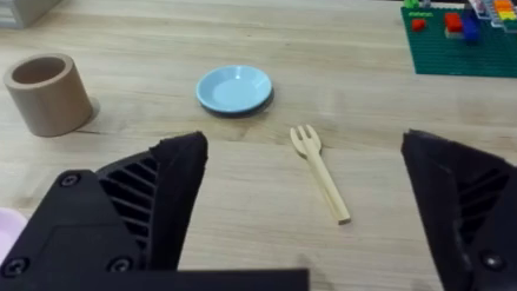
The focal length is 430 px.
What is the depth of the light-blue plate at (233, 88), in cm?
45.2
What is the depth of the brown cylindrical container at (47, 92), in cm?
40.5
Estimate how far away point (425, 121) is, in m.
0.430
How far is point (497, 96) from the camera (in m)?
0.463
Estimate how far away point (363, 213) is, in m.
0.345
